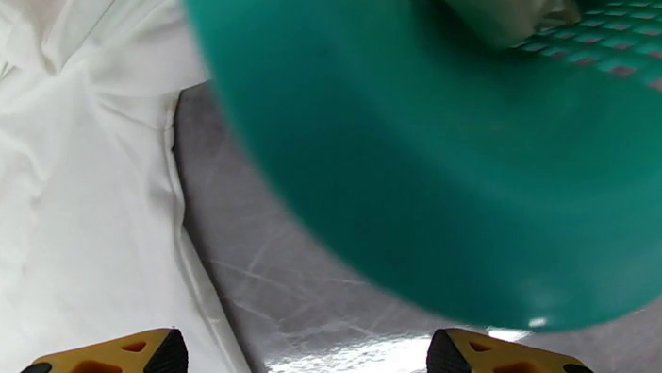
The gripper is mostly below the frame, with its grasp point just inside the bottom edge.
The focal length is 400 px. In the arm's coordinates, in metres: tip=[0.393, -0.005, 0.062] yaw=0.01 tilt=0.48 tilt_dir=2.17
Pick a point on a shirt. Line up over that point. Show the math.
Shirt: pixel (40, 148)
Going straight down, the gripper lands at: (352, 276)
Gap right in the image ≈ -0.168 m
Gap up in the image ≈ 0.047 m
Image right, in the arm's axes = (cos(yaw), sin(yaw)) = (cos(0.01), sin(0.01)) = (1.000, 0.010)
Image up, in the arm's axes = (-sin(yaw), cos(yaw)) = (-0.010, 1.000)
Move = gap right · image right + gap up · image up = -0.168 · (1.000, 0.010) + 0.047 · (-0.010, 1.000) = (-0.168, 0.045) m
Goal = tip + move = (0.393, -0.005) + (-0.168, 0.045) = (0.225, 0.040) m
Length of the move = √((-0.168)² + 0.045²) = 0.174 m
Lined up before moving (within 0.02 m)? 0.174 ≥ 0.02, so no
